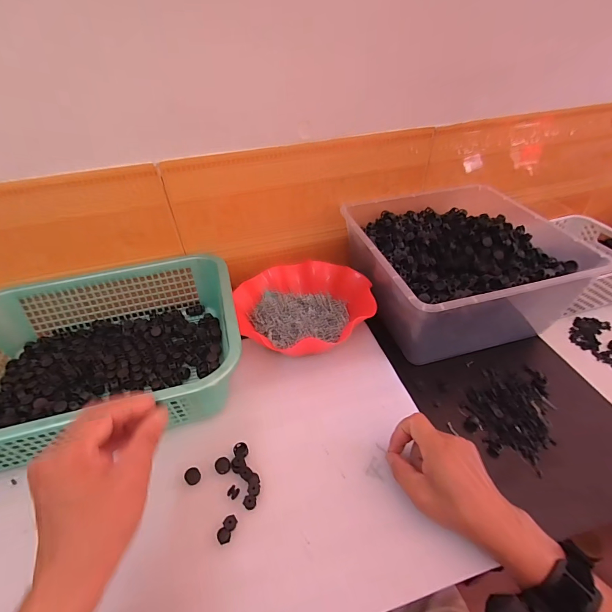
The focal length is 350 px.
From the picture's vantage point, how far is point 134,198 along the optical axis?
0.539 meters

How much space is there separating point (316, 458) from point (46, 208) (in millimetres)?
523

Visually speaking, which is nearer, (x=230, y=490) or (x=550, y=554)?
(x=550, y=554)

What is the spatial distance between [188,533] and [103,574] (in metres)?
0.139

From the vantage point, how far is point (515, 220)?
2.052ft

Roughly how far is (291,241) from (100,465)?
0.487 m

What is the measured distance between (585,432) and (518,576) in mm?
221

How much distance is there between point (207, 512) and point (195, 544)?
0.102 ft

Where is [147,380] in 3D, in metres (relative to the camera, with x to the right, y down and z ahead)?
(-0.228, 0.107, 0.503)

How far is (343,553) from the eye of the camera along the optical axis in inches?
13.72

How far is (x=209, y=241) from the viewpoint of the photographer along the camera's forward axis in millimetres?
620

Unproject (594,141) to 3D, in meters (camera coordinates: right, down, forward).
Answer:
(0.648, -0.370, 0.789)

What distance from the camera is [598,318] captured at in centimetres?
76.6

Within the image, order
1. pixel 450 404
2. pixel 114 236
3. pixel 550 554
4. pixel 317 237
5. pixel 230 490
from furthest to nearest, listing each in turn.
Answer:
pixel 317 237, pixel 114 236, pixel 450 404, pixel 230 490, pixel 550 554

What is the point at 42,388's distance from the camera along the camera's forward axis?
0.500 m

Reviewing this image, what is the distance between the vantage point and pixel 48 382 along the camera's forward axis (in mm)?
508

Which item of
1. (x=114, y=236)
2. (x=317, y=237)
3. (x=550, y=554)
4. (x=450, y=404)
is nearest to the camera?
(x=550, y=554)

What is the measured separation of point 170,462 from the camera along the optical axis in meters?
0.410

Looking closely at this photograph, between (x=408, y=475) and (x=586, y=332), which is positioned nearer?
(x=408, y=475)

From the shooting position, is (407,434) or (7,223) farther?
(7,223)

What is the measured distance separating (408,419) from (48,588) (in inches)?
12.49

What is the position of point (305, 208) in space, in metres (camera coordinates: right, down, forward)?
(-0.001, -0.175, 0.628)

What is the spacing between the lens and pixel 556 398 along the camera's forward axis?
47.4cm
